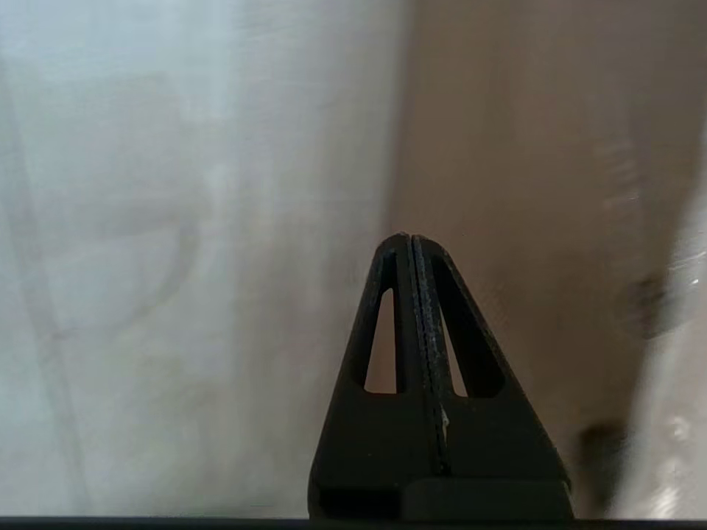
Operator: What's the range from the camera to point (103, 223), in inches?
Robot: 7.9 in
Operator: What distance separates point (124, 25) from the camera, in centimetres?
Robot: 16.9 cm
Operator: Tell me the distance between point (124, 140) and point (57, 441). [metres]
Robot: 0.162 m
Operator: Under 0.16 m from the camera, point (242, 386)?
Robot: no
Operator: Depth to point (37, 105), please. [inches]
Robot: 6.8 in
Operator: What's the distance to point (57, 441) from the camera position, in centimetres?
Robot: 24.3 cm
